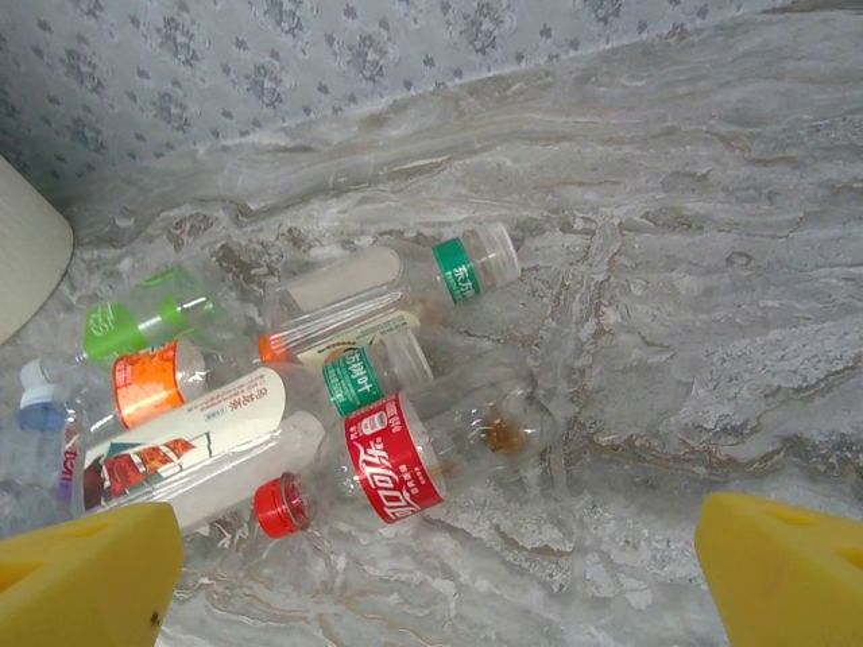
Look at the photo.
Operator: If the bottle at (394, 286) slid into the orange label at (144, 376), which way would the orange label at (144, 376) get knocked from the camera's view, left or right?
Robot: left
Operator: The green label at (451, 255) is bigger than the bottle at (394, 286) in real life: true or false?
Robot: false
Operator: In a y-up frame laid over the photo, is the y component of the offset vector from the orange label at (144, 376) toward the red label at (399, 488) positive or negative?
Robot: negative
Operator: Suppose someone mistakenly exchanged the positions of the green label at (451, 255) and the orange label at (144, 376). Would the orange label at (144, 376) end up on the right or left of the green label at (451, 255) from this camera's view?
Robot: right
